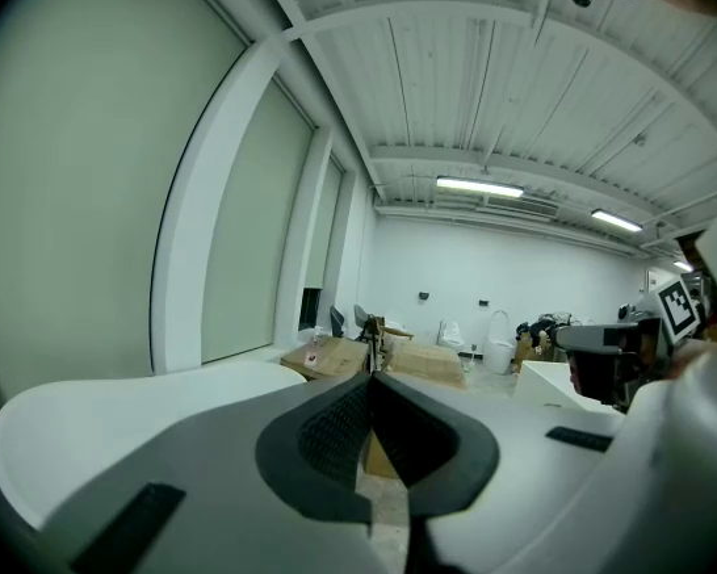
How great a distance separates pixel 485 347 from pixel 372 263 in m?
2.673

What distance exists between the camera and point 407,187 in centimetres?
328.8

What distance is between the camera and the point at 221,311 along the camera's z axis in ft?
3.985

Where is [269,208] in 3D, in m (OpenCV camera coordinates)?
(-0.723, -0.629, 1.465)

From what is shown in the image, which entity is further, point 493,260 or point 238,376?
point 493,260

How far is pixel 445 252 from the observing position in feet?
11.811

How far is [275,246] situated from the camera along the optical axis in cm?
161.9

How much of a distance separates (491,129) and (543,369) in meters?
2.550

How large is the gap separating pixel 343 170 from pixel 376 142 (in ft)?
1.929

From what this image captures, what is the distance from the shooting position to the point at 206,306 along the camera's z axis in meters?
1.099

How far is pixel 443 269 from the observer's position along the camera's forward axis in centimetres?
361.4

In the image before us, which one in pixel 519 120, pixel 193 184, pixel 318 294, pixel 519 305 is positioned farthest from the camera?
pixel 519 305

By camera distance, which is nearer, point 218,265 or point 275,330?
point 218,265

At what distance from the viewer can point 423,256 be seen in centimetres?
371.6

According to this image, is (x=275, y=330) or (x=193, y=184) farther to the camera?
(x=275, y=330)

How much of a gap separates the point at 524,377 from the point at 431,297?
2279 millimetres

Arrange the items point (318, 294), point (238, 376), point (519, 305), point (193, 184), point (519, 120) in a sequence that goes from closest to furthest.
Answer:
point (193, 184) → point (238, 376) → point (519, 120) → point (318, 294) → point (519, 305)

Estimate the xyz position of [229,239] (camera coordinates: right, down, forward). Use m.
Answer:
(-0.867, -0.305, 1.179)

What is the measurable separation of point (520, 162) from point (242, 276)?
3213mm

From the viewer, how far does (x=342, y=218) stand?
2557 millimetres

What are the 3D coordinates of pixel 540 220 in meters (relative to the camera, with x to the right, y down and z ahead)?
(3.187, -1.134, 2.600)

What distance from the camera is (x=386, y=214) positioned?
390.1cm

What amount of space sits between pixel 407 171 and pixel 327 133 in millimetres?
1593
